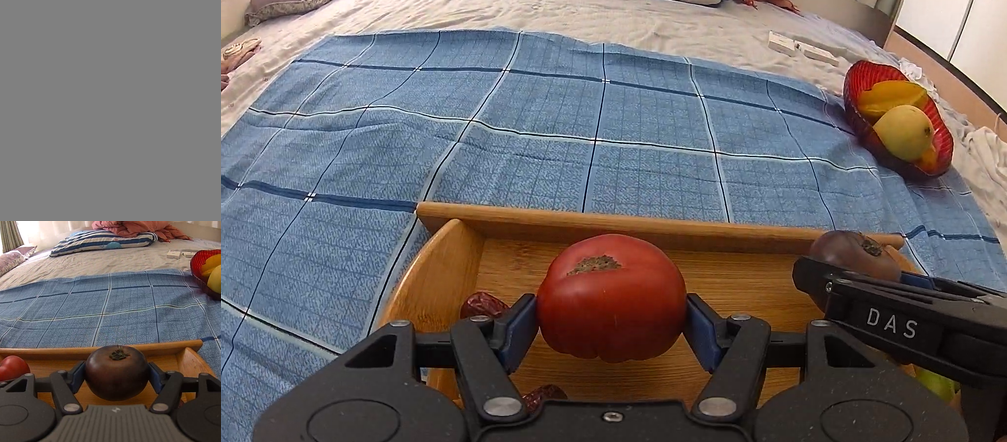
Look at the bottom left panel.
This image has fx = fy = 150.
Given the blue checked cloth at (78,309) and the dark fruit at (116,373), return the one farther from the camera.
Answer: the blue checked cloth
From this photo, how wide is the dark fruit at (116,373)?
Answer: 5.2 cm
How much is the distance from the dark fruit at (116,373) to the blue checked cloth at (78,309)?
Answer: 23.8 cm
